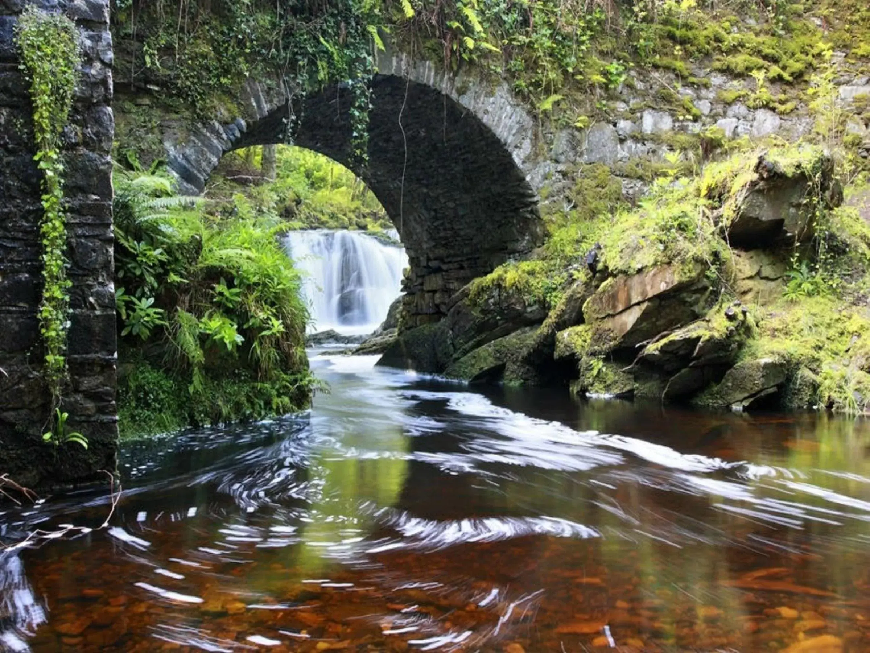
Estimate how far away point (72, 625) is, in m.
1.872
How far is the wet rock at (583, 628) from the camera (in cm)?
185.7
